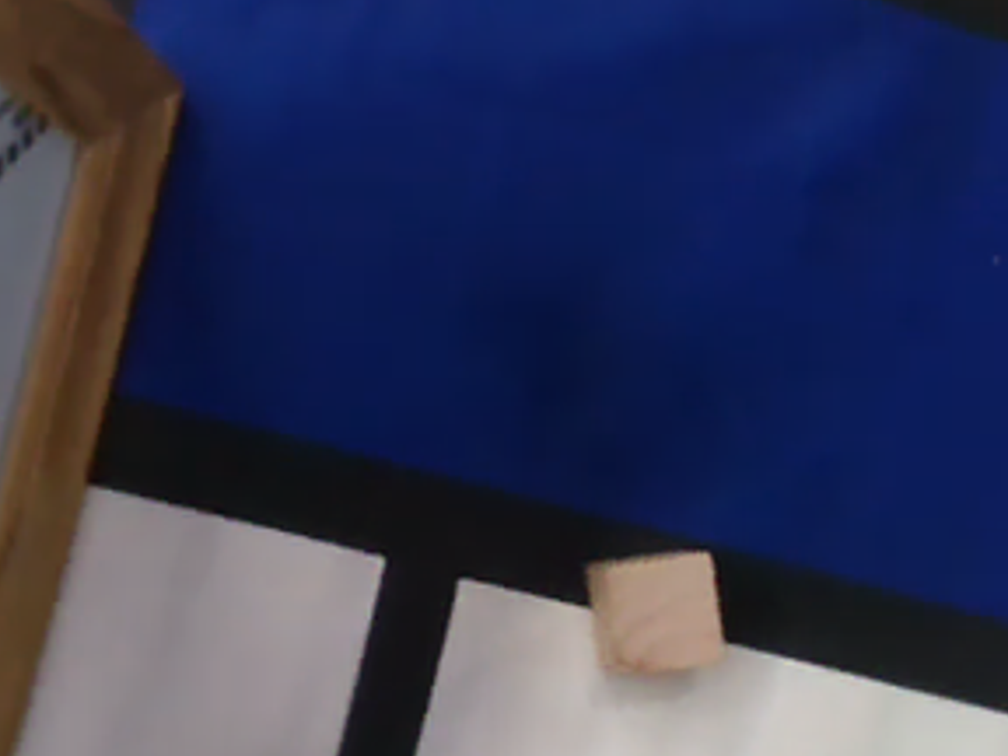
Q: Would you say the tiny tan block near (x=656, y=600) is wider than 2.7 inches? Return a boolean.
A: false
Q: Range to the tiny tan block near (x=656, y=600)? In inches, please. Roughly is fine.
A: roughly 16 inches
